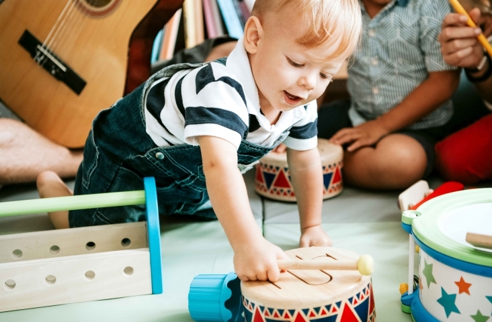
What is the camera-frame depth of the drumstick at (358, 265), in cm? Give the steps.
Opposite edges: (277, 264), (374, 264)
Real span across the line of sight ≈ 11.4 cm
Span in pixels = 374 − 277 = 97 px
Focal length ≈ 490 px
Distance = focal length × real span / span in pixels = 490 × 11.4 / 97 = 57.6 cm
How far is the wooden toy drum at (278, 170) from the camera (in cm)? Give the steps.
Opposite edges: (254, 176), (342, 167)
Real span across the line of sight ≈ 20.0 cm
Span in pixels = √((342 − 254)² + (176 − 167)²) = 88 px
Distance = focal length × real span / span in pixels = 490 × 20.0 / 88 = 111.4 cm
